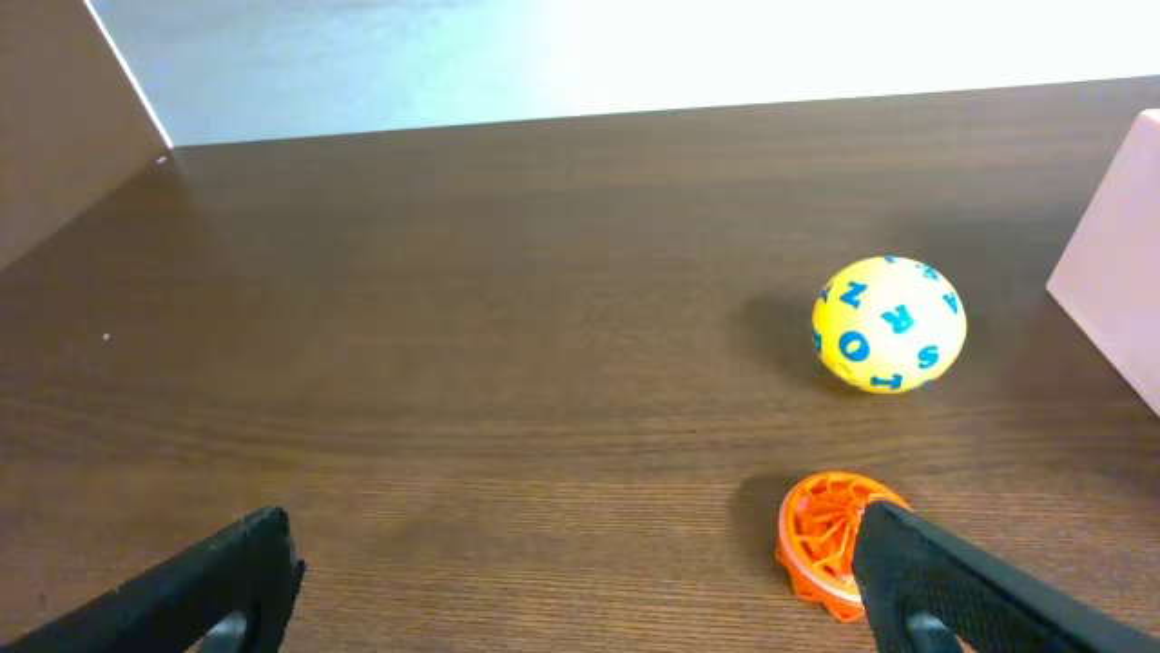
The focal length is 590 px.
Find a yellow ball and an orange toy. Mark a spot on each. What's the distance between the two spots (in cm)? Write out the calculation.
Yellow ball: pixel (889, 307), depth ≈ 25.5 cm
Orange toy: pixel (827, 499), depth ≈ 22.8 cm
Gap across the image ≈ 8.5 cm
Depth gap = 25.5 − 22.8 = 2.7 cm
Straight-line distance = √(gap across the image² + depth gap²) = √(8.5² + 2.7²) = 8.9 cm
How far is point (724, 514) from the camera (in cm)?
25.4
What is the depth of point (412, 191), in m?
0.514
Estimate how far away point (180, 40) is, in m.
0.584
